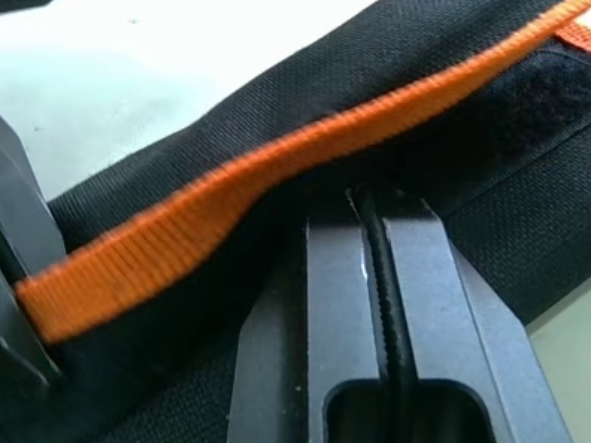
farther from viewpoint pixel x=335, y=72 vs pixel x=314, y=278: pixel x=335, y=72
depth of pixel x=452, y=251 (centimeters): 7
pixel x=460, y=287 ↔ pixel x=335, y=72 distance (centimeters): 5
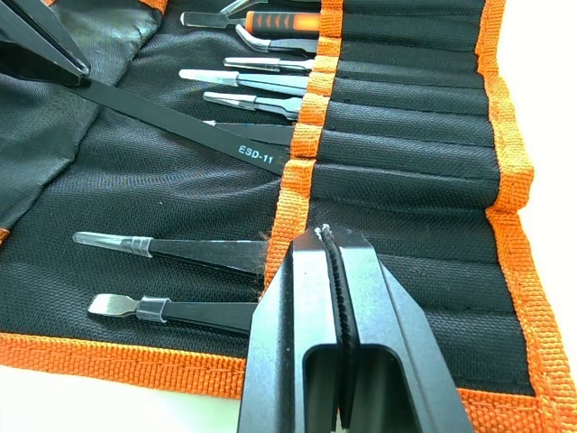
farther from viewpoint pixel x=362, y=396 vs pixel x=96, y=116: pixel x=96, y=116
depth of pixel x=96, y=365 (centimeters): 9
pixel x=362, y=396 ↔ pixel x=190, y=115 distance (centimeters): 12
